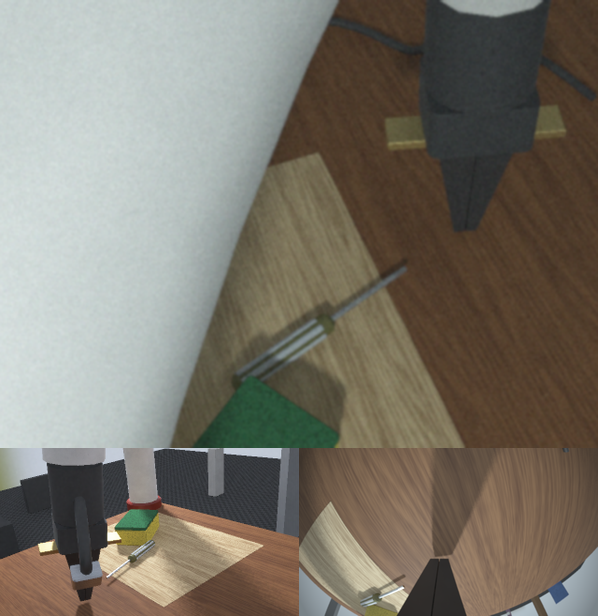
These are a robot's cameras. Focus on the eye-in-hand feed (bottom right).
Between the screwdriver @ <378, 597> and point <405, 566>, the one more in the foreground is point <405, 566>.
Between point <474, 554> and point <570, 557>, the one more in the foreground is point <474, 554>.
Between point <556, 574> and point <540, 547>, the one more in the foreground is point <540, 547>.
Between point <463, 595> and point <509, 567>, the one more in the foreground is point <509, 567>.
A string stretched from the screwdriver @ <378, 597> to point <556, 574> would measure 35.3 centimeters.
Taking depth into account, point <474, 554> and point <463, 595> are 8.5 centimeters apart.
